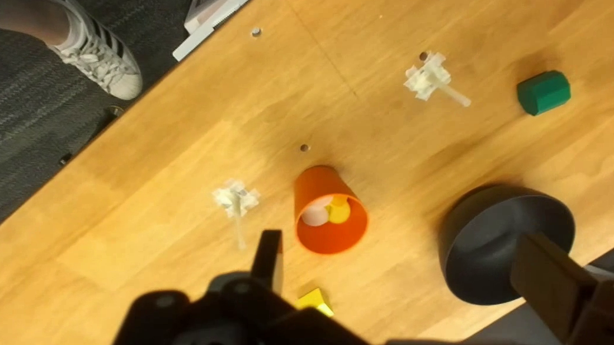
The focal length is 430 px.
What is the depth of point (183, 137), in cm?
45.5
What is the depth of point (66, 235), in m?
0.492
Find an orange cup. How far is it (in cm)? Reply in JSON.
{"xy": [317, 182], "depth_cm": 45.6}
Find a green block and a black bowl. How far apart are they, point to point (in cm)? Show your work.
Green block: pixel (545, 92), depth ≈ 45.3 cm
Black bowl: pixel (478, 256), depth ≈ 60.1 cm
Gap in the image plane ≈ 19.5 cm
Depth gap = 60.1 - 45.3 = 14.8 cm
Total distance = sqrt(gap in the image plane^2 + depth gap^2) = sqrt(19.5^2 + 14.8^2) = 24.5 cm
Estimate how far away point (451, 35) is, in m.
0.446
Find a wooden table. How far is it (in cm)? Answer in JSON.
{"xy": [114, 227], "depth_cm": 49.7}
